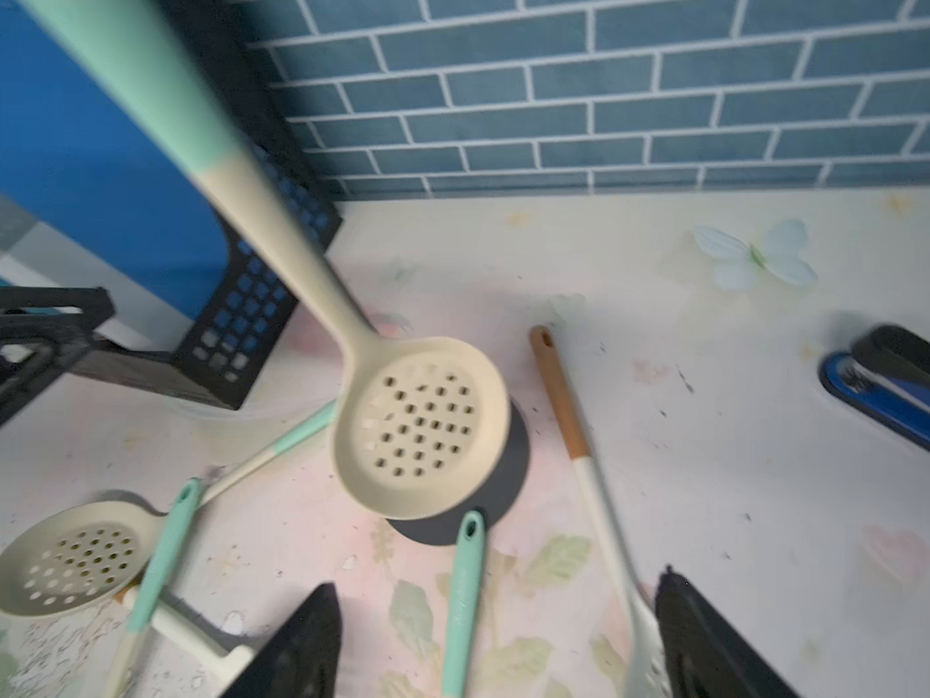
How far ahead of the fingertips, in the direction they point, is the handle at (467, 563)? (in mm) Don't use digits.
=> one hundred sixty-four millimetres
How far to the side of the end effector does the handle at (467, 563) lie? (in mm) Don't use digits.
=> left: eighteen millimetres
